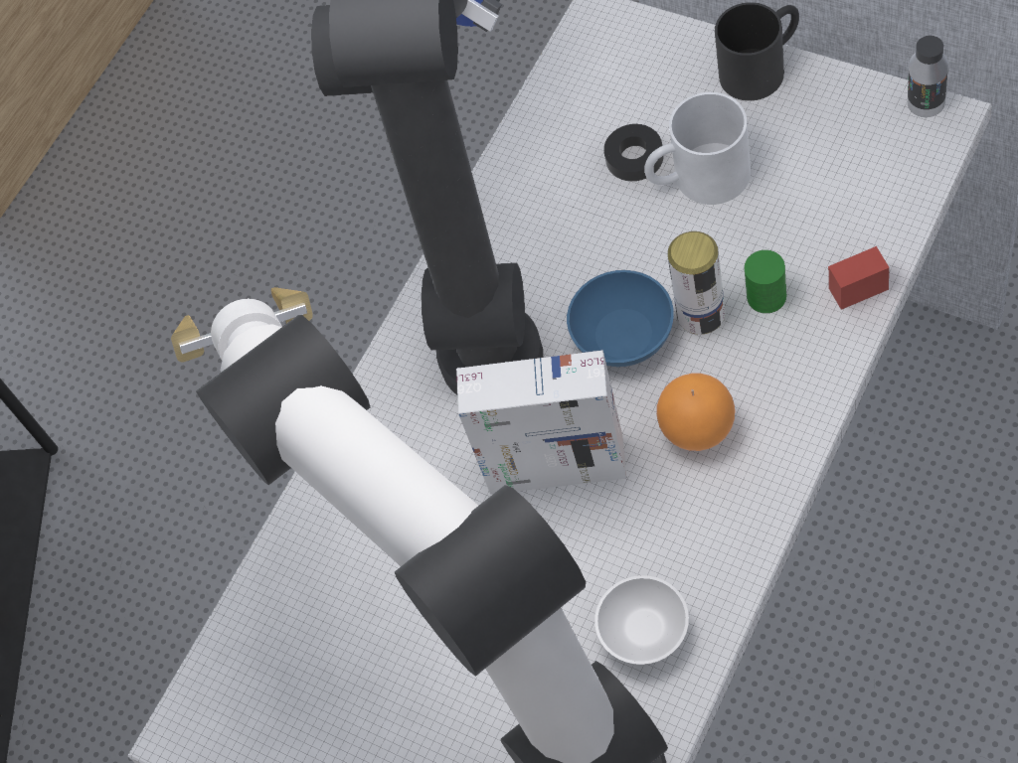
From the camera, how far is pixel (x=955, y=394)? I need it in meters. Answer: 2.75
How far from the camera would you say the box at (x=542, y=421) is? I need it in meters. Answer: 1.82
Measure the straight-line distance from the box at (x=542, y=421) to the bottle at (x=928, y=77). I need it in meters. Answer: 0.61
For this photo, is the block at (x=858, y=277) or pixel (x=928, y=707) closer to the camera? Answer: block at (x=858, y=277)
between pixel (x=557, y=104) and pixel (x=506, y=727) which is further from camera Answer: pixel (x=557, y=104)
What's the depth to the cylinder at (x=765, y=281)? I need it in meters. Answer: 1.95
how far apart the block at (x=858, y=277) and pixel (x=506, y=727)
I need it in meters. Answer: 0.61
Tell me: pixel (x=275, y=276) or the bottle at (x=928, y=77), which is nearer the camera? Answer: bottle at (x=928, y=77)
